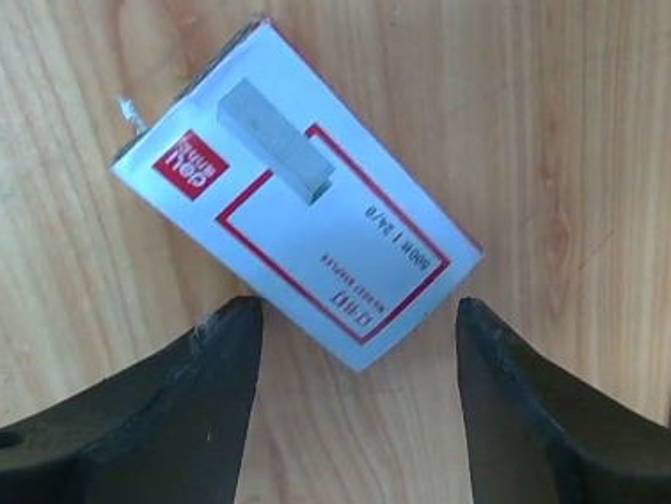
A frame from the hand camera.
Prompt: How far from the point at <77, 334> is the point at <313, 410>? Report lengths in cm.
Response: Just about 5.7 centimeters.

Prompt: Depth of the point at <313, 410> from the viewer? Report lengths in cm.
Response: The depth is 17.1 centimeters.

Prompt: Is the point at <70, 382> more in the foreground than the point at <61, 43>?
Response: No

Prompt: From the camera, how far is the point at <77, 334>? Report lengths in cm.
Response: I'd say 14.9 centimeters.

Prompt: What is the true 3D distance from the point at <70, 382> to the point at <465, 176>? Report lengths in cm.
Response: approx 9.7 centimeters

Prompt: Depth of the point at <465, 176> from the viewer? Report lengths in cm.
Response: Roughly 15.3 centimeters.

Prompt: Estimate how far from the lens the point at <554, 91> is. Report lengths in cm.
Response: 14.9 centimeters, roughly.

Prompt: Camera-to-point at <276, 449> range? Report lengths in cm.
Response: The depth is 17.3 centimeters.

